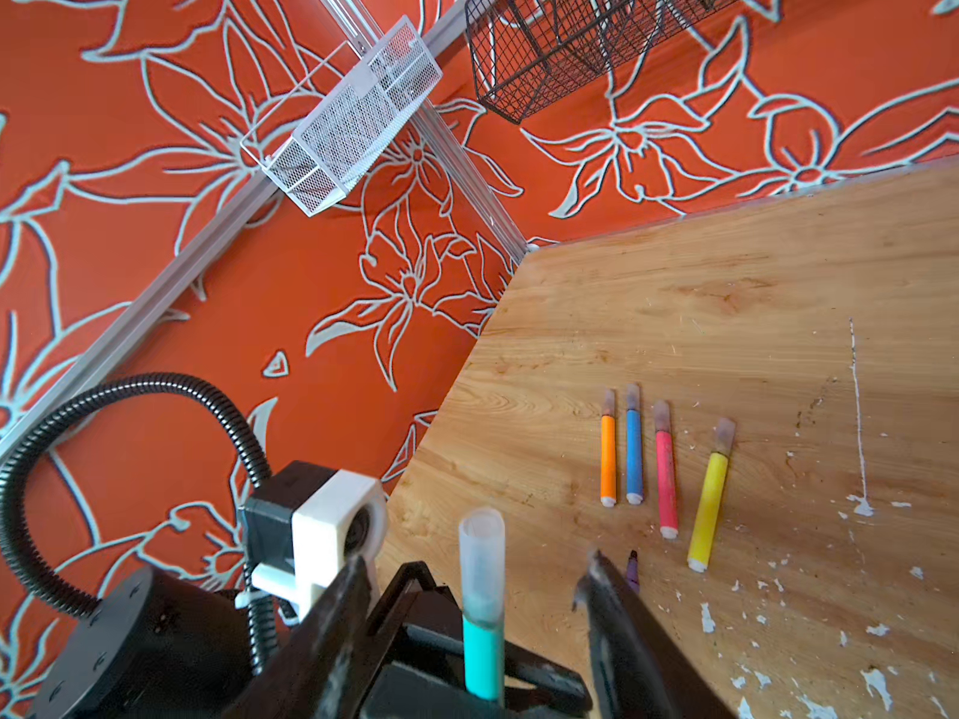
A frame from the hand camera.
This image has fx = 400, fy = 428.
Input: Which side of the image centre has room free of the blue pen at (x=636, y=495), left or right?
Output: left
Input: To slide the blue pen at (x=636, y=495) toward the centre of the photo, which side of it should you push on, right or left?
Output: right
